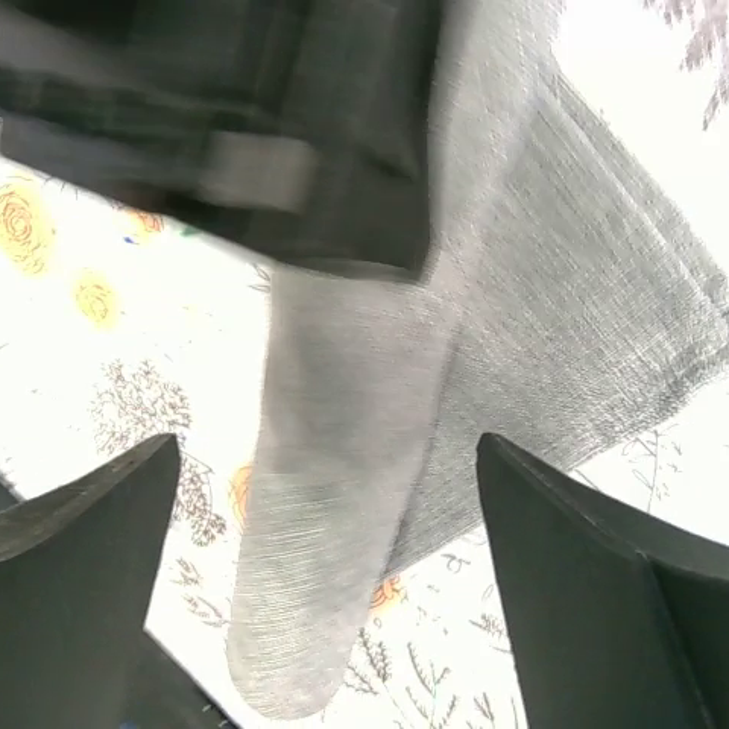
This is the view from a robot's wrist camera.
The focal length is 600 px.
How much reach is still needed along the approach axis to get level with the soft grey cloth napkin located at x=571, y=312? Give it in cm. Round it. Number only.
4
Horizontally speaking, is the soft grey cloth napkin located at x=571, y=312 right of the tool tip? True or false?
True
